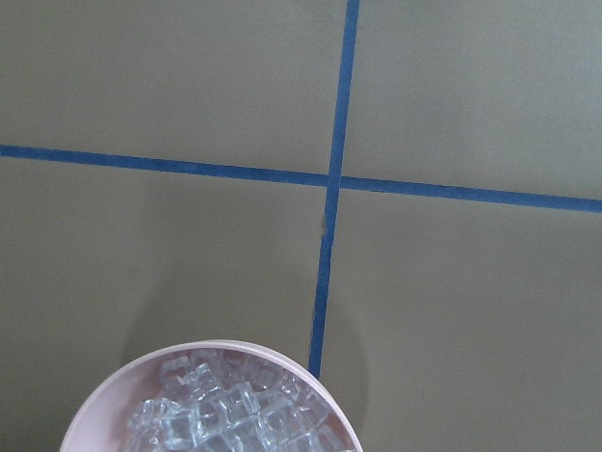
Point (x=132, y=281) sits 382 millimeters from the camera.
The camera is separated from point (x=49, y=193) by 386 millimeters.
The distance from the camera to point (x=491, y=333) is 365 millimeters.
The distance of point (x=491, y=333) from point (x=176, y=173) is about 294 millimeters.
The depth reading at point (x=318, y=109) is 373 millimeters.
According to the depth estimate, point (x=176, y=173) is 380 millimeters from the camera.
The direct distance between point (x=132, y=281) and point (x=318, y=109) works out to 215 millimeters.
